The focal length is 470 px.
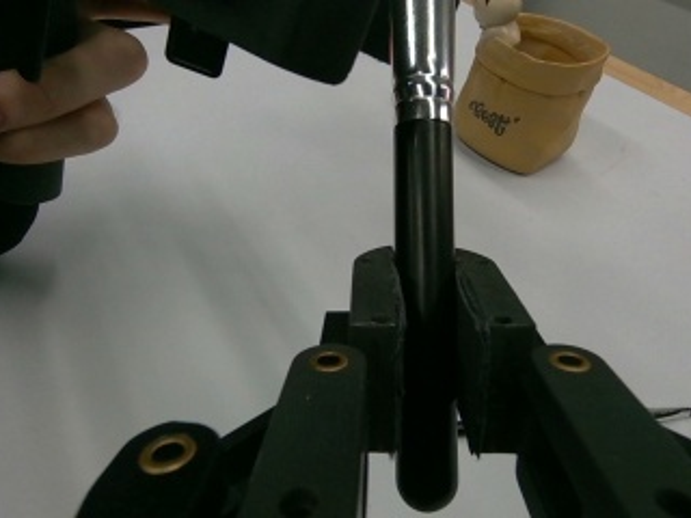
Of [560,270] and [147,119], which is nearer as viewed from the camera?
[560,270]

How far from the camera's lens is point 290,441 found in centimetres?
5.2

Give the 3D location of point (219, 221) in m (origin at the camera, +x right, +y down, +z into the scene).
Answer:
(-0.071, -0.021, 0.271)

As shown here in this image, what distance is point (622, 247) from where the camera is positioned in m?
0.264

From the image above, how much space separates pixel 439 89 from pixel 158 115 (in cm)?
31.6

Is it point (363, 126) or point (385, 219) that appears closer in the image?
point (385, 219)

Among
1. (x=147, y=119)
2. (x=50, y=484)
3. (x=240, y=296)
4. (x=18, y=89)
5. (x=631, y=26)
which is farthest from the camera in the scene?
(x=631, y=26)

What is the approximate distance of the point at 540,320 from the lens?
0.227m

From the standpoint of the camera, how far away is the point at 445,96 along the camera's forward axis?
80 millimetres

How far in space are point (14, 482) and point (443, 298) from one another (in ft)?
0.591

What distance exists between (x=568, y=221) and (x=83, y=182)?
0.295 m

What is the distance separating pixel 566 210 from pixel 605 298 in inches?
2.80

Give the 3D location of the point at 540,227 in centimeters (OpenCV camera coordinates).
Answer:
(11.8, -1.9, 27.5)

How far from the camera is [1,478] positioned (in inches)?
6.94

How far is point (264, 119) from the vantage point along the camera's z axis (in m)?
0.348

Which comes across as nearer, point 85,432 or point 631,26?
point 85,432

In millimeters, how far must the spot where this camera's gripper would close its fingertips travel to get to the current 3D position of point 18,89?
140

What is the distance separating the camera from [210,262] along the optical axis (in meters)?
0.250

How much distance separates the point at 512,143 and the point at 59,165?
0.245m

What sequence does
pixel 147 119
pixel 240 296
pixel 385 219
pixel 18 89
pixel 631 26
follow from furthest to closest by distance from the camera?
pixel 631 26
pixel 147 119
pixel 385 219
pixel 240 296
pixel 18 89

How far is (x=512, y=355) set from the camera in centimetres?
6.7

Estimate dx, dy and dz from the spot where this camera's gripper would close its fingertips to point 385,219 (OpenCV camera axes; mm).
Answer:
(7, -30, 165)

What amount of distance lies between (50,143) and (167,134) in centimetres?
16.5

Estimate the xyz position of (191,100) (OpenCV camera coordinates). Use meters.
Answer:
(-0.116, -0.121, 0.365)

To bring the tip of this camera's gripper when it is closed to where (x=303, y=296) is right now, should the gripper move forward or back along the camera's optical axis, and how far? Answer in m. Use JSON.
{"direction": "forward", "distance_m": 0.124}

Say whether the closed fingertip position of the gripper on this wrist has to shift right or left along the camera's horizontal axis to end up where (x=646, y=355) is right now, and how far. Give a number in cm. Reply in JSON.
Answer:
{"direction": "right", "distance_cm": 12.7}

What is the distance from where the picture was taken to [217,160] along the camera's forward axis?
311mm
